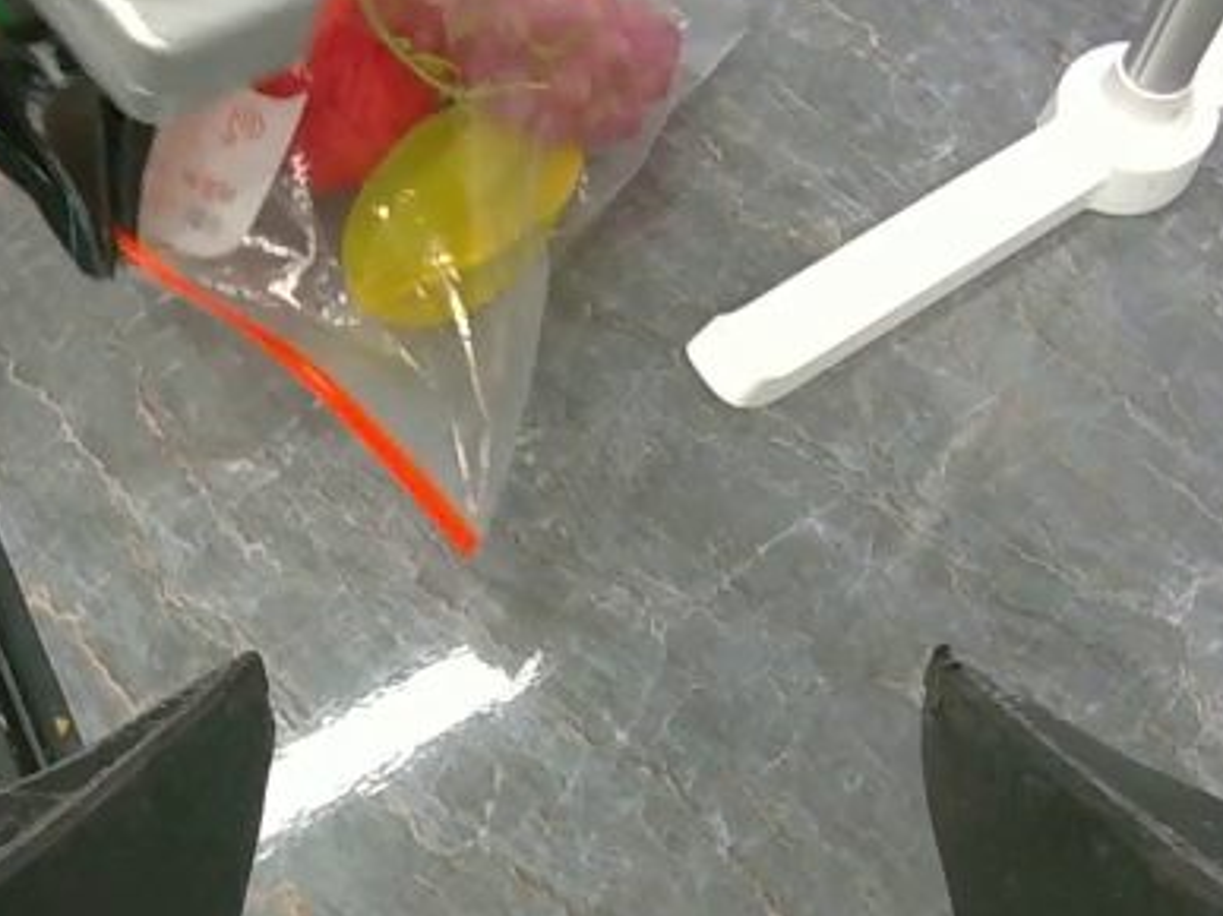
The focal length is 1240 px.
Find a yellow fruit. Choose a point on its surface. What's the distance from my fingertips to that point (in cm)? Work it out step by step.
Where the fingertips would meet: pixel (594, 694), depth ≈ 14.9 cm
Yellow fruit: pixel (444, 210), depth ≈ 42.1 cm
Ahead = object depth - fingertip depth = 42.1 - 14.9 = 27.2 cm
Right of the fingertips ≈ -5.5 cm
Down from the fingertips ≈ -12.7 cm
Total distance = sqrt(ahead^2 + right^2 + down^2) = sqrt(27.2^2 + (-5.5)^2 + (-12.7)^2) = 30.5 cm
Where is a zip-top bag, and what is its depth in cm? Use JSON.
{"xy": [434, 140], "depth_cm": 42.2}
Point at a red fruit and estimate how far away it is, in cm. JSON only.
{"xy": [346, 90], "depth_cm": 41.5}
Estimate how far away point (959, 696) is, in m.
0.134
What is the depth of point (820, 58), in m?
0.483
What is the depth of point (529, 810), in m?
0.387
